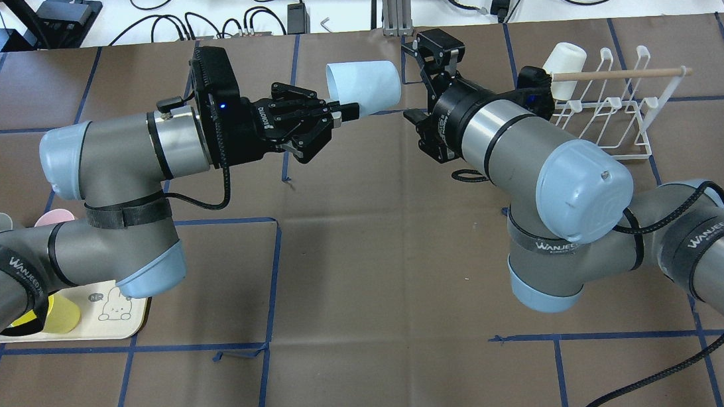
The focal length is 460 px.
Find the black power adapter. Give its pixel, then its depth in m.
(298, 18), 1.207 m
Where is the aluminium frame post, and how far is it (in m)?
(397, 21), 1.034 m
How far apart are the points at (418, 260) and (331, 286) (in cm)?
16.5
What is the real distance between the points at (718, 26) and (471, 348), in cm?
91.6
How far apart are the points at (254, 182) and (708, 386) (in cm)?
87.6
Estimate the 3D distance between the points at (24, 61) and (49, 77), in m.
0.096
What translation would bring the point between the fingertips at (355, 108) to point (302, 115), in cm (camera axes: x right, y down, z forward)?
-5.8, 1.9, -4.4
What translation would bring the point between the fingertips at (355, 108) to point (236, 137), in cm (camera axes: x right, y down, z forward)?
-12.4, 5.1, -7.8
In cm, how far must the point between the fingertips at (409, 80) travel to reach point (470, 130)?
18.8
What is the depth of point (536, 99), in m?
0.499
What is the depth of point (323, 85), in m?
1.029
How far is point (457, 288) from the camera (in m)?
0.822
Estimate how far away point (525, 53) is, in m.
1.033
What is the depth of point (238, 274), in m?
0.860
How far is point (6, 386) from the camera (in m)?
0.795
